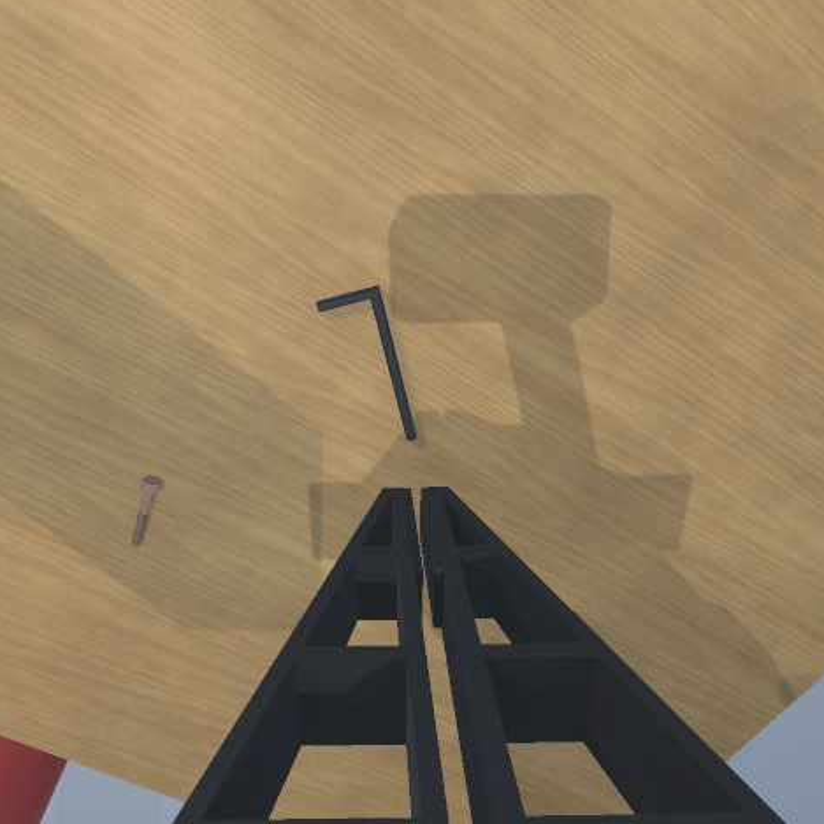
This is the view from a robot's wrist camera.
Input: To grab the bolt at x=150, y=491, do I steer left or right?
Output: left
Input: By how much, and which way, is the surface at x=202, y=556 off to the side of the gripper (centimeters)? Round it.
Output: left 8
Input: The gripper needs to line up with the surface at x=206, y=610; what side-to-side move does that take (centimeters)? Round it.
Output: left 8
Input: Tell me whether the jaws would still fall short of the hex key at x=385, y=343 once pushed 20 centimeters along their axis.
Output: No
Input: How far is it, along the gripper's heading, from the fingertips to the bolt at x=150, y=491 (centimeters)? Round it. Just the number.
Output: 10
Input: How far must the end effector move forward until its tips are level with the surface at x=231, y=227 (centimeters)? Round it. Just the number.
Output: 11
